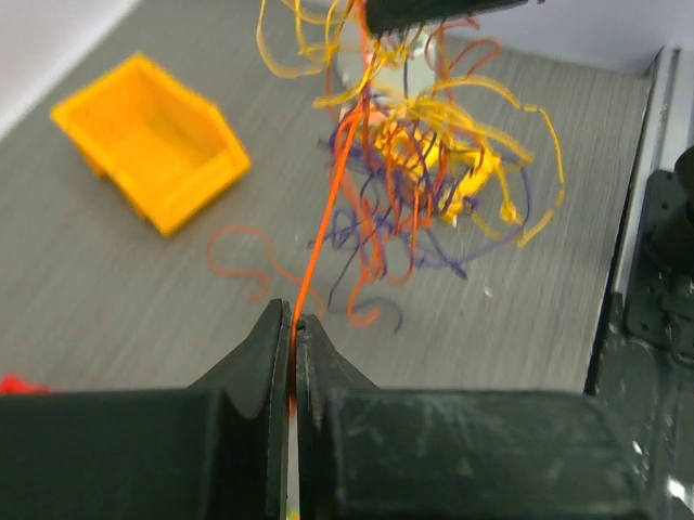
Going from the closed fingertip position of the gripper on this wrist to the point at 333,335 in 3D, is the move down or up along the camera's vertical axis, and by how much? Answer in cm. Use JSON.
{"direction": "down", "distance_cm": 5.1}

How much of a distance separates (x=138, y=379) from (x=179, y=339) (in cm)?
5.0

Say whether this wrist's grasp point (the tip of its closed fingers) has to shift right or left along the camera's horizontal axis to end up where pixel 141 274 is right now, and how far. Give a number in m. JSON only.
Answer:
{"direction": "left", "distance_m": 0.192}

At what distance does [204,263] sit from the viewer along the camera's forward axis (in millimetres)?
466

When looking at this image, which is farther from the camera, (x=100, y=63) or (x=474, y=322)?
(x=100, y=63)

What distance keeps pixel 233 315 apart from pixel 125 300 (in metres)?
0.112

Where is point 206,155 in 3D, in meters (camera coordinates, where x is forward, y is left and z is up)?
(0.531, 0.163, 0.121)

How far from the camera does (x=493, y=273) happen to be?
0.466 m

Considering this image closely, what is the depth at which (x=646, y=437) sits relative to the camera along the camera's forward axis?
15.53 inches

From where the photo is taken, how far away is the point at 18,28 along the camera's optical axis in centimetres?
54.9

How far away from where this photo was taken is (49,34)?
23.18 inches

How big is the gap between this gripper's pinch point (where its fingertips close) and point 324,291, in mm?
306

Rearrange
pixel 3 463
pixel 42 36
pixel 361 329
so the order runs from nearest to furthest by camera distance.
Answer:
pixel 3 463 → pixel 361 329 → pixel 42 36

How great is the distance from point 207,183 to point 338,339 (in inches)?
8.11

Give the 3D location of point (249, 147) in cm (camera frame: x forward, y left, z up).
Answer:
(54.2, 11.4, 13.2)

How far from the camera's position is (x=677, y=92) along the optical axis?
586 millimetres

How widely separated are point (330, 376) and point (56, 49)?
723 millimetres

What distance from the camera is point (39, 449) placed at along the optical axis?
29mm

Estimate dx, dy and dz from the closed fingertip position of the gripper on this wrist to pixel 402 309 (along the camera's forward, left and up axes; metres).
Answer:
(0.299, -0.069, -0.028)

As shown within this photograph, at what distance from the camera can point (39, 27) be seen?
573 millimetres

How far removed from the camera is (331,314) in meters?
0.442

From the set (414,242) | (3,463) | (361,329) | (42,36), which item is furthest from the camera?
(42,36)

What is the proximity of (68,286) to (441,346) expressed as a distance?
0.371 meters

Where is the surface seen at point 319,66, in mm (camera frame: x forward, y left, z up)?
(608, 37, 252)

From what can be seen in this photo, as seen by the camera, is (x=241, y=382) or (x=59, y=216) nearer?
(x=241, y=382)

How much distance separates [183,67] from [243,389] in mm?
633

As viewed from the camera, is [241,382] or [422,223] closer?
[241,382]
